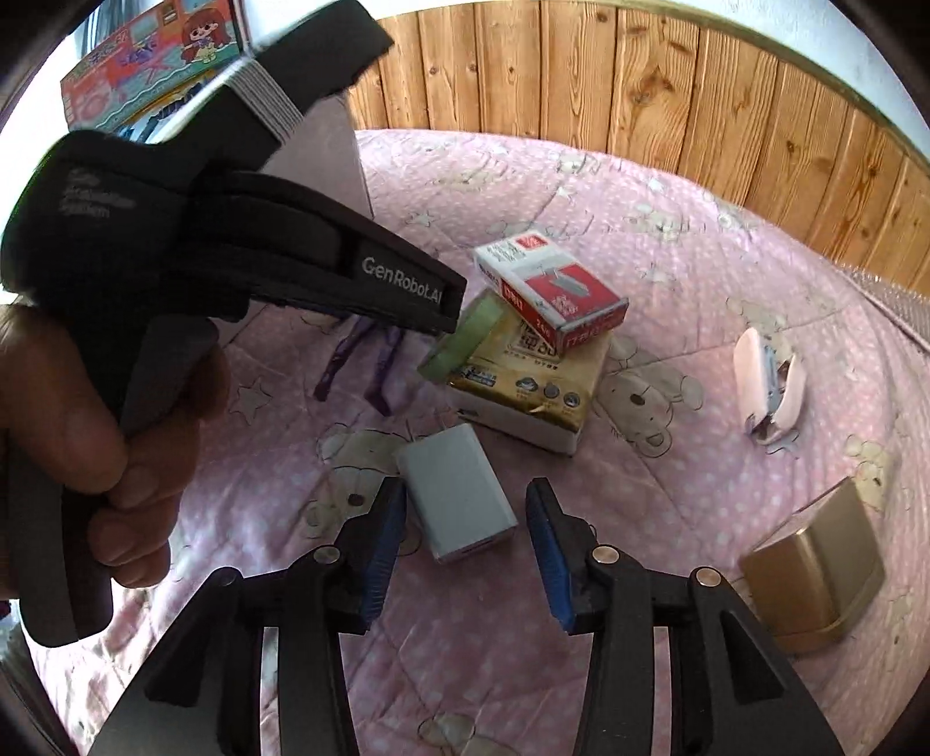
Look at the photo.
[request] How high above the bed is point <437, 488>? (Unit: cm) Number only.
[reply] 2
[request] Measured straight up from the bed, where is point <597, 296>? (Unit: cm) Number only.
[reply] 4
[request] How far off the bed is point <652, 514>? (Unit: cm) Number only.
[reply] 0
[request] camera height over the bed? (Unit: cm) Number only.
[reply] 13
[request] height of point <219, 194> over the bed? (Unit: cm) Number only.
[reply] 12
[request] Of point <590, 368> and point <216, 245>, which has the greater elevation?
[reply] point <216, 245>
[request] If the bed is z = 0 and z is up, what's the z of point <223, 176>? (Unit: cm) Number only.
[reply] 12
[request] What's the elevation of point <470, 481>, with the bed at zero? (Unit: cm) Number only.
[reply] 2
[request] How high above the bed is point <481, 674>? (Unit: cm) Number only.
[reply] 0
